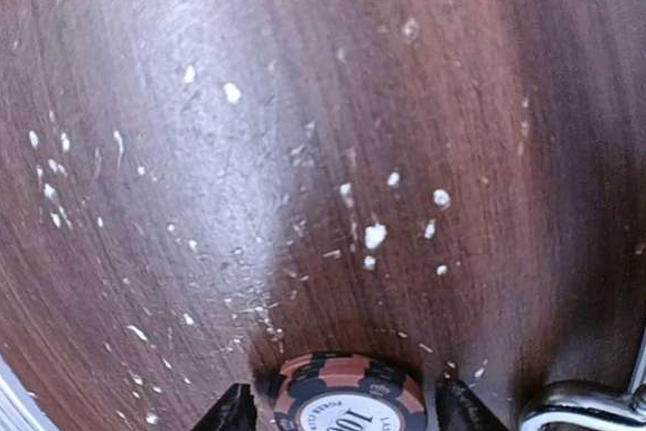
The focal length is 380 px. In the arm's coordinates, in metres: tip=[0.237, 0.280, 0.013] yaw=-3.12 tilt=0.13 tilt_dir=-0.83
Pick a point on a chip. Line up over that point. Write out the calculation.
Chip: at (349, 405)
Spot straight below the gripper: (347, 402)
Error right in the picture ≈ 0.001 m
Error up in the picture ≈ 0.007 m
Picture right, in the arm's axes = (cos(yaw), sin(yaw)) = (cos(-3.12), sin(-3.12)) = (-1.000, -0.022)
Picture up, in the arm's axes = (-sin(yaw), cos(yaw)) = (0.022, -1.000)
Move = error right * picture right + error up * picture up = 0.001 * (-1.000, -0.022) + 0.007 * (0.022, -1.000) = (-0.001, -0.007) m
Goal = tip + move = (0.237, 0.280) + (-0.001, -0.007) = (0.236, 0.273) m
Distance to move = sqrt((-0.001)^2 + (-0.007)^2) = 0.007 m
Lined up before the move (within 0.02 m)? 0.007 < 0.02, so yes
